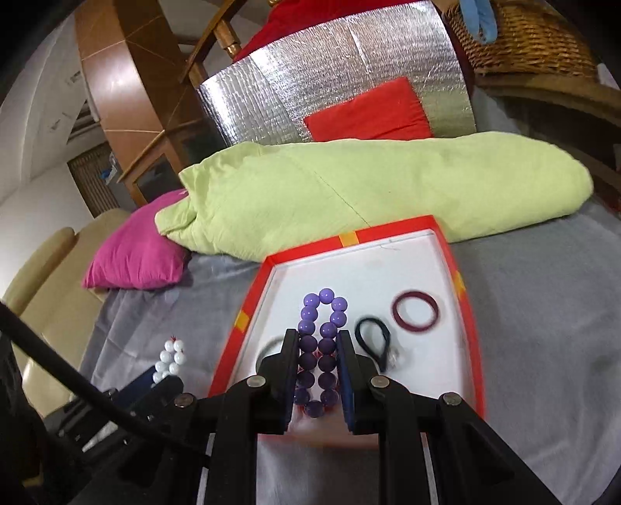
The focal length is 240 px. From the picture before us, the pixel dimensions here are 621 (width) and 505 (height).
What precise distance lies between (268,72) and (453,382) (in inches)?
39.53

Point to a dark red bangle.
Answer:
(416,312)

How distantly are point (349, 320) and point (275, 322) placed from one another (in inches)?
4.04

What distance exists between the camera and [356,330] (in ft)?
0.747

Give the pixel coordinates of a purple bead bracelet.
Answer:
(324, 310)

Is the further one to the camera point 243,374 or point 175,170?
point 175,170

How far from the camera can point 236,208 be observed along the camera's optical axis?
1.203ft

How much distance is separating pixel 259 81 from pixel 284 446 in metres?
1.027

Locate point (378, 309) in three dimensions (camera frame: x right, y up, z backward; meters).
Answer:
(0.068, -0.038, -0.247)

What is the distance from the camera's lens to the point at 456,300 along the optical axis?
20.4 centimetres

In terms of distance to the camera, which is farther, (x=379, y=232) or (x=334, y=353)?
(x=379, y=232)

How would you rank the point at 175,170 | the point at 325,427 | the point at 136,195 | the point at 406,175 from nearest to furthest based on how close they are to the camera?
the point at 325,427, the point at 406,175, the point at 175,170, the point at 136,195

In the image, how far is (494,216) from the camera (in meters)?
0.244

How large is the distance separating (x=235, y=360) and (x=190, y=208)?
1.094ft

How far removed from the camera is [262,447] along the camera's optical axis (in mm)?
180

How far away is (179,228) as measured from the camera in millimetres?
455

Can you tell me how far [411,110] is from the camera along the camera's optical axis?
1.942ft

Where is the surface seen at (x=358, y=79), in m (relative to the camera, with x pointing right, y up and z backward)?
(0.154, 0.676, -0.620)

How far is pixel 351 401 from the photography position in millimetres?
72

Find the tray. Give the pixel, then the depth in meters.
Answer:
(248, 310), 0.320 meters
